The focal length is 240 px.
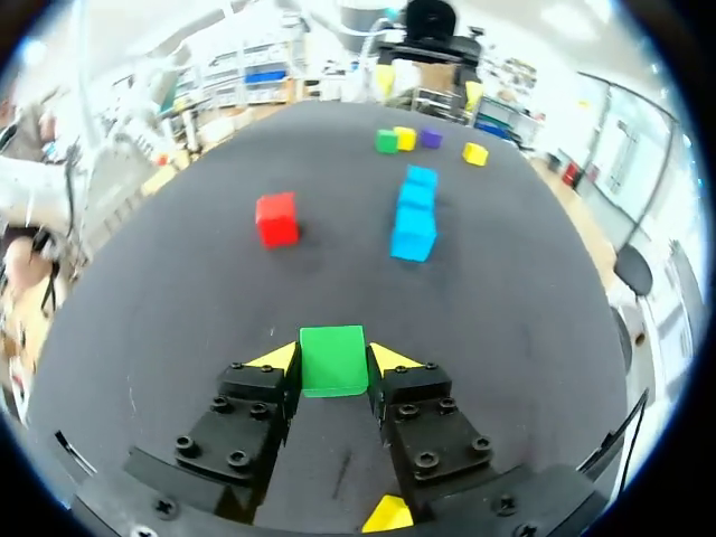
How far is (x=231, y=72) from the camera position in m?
3.327

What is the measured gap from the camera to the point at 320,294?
16.6 centimetres

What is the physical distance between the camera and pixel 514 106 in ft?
8.825

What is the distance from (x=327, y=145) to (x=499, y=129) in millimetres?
4070

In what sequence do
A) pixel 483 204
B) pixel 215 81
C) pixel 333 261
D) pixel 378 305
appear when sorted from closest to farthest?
pixel 378 305 < pixel 333 261 < pixel 483 204 < pixel 215 81

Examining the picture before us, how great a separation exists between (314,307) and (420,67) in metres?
4.021

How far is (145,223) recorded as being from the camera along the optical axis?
213mm

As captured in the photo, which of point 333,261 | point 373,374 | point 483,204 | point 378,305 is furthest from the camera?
point 483,204

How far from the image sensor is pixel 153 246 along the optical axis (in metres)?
0.188

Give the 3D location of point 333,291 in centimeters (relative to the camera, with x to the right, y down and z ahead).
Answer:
(-0.6, 2.2, 16.8)

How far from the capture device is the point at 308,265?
183 mm

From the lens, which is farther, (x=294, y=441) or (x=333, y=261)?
(x=333, y=261)

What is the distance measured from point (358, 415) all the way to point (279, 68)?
5034 millimetres

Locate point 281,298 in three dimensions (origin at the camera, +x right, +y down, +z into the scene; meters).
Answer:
(-0.043, 0.027, 0.162)

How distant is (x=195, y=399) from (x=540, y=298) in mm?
294

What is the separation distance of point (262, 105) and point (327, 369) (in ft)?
16.460

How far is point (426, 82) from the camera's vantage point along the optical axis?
2695 millimetres

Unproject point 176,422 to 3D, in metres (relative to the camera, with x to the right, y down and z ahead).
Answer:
(-0.103, 0.101, 0.093)

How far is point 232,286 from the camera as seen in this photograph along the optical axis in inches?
6.50

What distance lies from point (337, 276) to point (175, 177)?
1.036ft

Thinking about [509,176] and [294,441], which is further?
[509,176]

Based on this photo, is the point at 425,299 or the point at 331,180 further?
the point at 331,180

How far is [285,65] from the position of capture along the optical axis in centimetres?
320.0
